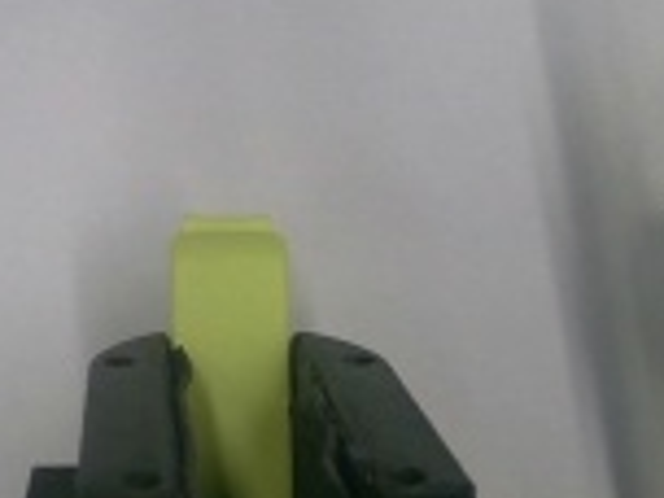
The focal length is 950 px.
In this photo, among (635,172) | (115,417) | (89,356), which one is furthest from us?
(635,172)

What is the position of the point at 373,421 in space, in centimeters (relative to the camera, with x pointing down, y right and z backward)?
(1.5, 0.3, -8.1)

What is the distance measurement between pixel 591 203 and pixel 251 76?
50mm

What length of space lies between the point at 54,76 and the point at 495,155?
0.204 ft

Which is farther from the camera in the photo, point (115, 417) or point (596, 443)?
point (596, 443)

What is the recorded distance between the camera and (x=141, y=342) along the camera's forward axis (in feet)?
0.302

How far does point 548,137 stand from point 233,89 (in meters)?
0.044

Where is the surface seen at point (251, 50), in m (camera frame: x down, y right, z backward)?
(-0.028, -0.012, -0.138)

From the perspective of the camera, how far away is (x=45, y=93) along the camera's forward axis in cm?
13.0

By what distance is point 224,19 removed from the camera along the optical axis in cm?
13.8

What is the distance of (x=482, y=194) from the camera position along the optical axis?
138 mm

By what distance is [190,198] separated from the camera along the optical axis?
5.13 inches

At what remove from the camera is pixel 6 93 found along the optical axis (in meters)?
0.129

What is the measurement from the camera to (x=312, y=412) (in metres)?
0.085

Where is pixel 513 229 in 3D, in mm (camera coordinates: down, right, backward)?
(-2, 24, -138)

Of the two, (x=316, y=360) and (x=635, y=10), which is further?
(x=635, y=10)

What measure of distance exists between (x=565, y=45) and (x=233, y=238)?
2.92 inches

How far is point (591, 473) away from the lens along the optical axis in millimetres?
131

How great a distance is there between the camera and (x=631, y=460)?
5.21 inches

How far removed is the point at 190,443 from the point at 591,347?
0.070 meters

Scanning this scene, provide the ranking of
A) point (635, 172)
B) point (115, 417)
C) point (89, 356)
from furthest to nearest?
1. point (635, 172)
2. point (89, 356)
3. point (115, 417)

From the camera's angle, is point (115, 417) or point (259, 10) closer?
point (115, 417)

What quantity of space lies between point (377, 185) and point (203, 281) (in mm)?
51
